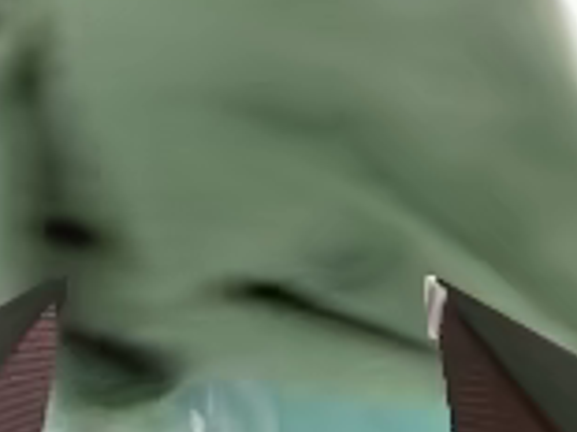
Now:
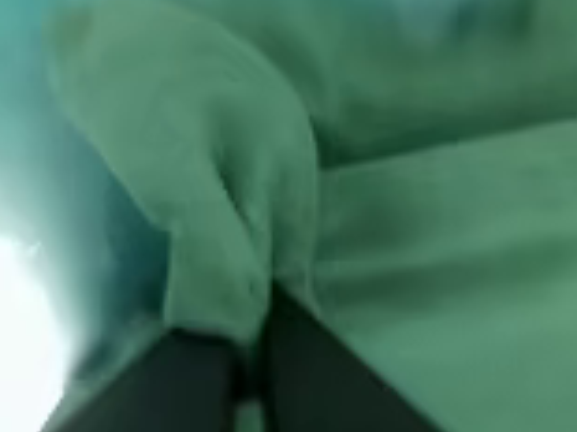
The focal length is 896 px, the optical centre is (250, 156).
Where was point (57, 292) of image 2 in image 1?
out of view
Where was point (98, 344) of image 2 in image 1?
out of view
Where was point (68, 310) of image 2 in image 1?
out of view
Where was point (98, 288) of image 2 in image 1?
out of view
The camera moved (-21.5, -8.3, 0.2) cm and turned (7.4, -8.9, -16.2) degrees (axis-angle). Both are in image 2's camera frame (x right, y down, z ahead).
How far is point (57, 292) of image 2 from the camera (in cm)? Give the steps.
In image 1: out of view, so can't triangulate
Depth by eye ≈ 32.5 cm
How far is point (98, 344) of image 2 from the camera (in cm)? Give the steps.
In image 1: out of view, so can't triangulate
Depth by eye ≈ 32.5 cm
